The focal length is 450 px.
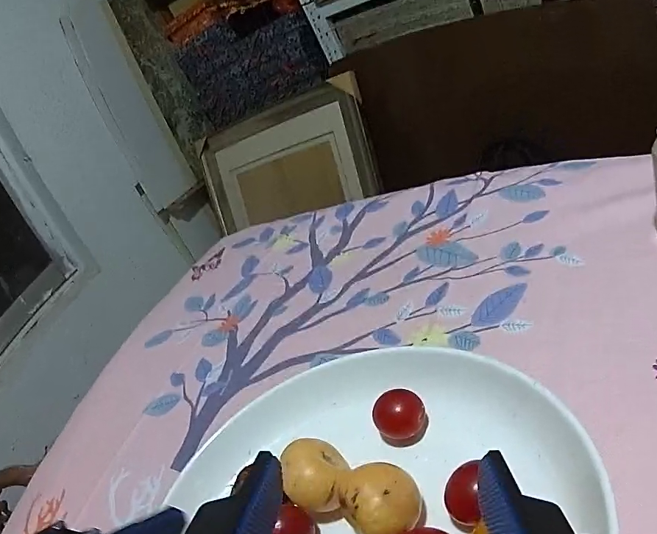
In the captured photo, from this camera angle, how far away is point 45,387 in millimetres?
1146

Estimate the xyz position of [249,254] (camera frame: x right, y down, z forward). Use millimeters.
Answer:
(-107, -18, 608)

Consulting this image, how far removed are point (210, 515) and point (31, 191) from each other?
4.910 ft

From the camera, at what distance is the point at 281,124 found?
53.58 inches

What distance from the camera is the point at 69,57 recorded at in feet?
4.04

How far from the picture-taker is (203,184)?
5.426 ft

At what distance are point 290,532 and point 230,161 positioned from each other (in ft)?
4.74

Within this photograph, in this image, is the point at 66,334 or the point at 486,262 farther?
the point at 66,334

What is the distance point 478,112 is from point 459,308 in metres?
0.93

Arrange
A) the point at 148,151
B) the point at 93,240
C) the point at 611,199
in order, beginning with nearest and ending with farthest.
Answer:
the point at 611,199 → the point at 93,240 → the point at 148,151

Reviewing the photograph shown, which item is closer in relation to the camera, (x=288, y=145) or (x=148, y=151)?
(x=288, y=145)

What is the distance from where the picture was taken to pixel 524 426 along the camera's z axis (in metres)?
0.20

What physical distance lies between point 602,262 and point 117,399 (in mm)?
491

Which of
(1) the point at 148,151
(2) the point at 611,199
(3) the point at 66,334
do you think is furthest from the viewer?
(1) the point at 148,151

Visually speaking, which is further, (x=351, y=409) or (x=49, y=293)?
(x=49, y=293)

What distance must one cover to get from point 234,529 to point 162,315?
0.54 m

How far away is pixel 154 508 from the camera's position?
29.9 centimetres

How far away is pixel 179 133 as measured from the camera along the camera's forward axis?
1584mm

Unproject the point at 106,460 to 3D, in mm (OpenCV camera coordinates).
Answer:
(-219, 172, 368)

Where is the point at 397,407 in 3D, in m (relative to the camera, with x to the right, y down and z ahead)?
(0.038, 0.077, 0.240)

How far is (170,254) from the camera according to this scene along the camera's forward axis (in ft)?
5.08

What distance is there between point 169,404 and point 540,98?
1071 mm

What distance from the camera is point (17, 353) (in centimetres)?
109.4
